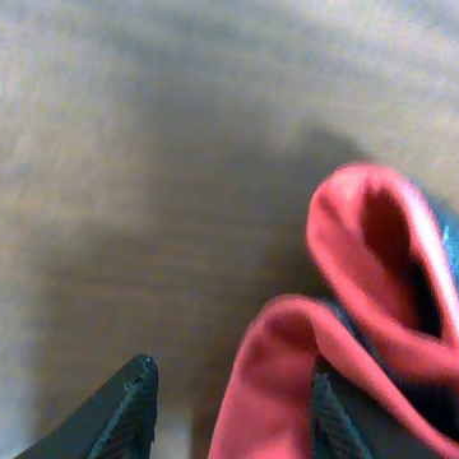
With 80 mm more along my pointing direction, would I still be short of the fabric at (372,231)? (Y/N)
N.

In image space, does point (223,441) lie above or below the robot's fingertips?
Below.

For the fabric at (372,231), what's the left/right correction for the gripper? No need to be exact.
Right: 43 mm.

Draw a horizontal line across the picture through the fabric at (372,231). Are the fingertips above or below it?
Below.

